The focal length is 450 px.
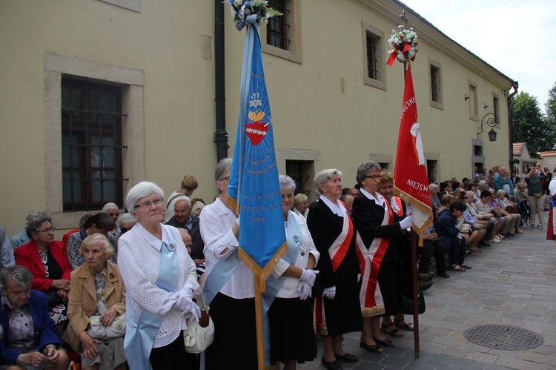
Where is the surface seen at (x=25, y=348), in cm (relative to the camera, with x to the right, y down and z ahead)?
(-201, 130, 363)

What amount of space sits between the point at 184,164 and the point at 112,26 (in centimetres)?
221

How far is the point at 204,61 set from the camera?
7.52 m

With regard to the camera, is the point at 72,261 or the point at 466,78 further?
the point at 466,78

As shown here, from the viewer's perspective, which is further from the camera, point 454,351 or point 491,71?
point 491,71

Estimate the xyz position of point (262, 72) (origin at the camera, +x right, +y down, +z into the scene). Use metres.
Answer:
(-0.11, -0.82, 3.31)

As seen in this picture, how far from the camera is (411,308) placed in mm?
4965

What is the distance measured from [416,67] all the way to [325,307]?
1216 cm

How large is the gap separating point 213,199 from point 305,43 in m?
4.27

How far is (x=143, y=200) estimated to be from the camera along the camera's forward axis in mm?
3072

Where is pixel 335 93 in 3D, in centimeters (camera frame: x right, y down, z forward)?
(134, -212, 1056)

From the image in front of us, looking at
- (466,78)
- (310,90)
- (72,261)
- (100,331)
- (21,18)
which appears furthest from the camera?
(466,78)

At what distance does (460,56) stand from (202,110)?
14005 mm

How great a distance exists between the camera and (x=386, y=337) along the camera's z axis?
5137 millimetres

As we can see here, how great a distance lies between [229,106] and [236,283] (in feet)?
16.6

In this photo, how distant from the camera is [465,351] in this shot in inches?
183

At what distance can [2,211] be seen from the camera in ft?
17.1

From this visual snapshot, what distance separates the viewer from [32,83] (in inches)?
216

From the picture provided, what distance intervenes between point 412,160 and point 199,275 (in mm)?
2454

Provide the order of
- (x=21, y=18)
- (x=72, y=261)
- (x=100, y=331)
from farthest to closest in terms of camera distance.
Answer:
1. (x=21, y=18)
2. (x=72, y=261)
3. (x=100, y=331)

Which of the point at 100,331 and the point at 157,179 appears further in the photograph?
the point at 157,179

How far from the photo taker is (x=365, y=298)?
4711 mm

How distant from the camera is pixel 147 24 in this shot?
6703mm
